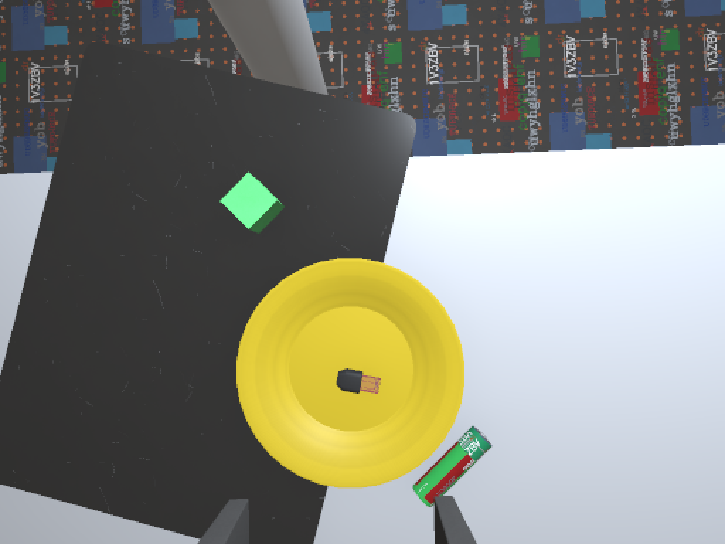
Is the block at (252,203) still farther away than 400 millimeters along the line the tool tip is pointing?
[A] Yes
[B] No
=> B
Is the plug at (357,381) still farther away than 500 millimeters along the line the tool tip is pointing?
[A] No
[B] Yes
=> A
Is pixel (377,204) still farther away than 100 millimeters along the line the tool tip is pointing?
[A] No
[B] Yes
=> B
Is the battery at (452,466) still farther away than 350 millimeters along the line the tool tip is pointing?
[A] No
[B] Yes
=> A
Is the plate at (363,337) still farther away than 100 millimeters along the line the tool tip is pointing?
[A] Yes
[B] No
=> A
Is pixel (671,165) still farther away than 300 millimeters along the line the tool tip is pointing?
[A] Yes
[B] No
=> B
